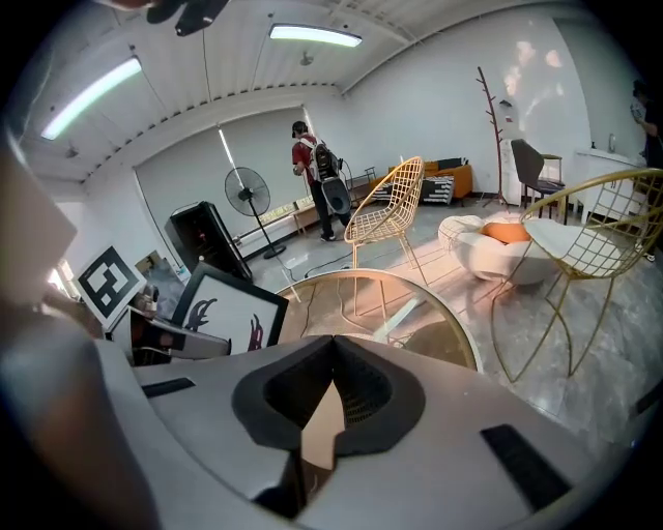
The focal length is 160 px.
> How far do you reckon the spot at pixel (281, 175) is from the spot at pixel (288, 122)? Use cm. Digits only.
116
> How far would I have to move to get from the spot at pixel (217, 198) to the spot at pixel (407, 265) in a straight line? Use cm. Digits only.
319
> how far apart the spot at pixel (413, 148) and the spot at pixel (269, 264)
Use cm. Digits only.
321
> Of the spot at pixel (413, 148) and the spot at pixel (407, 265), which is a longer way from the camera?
spot at pixel (413, 148)
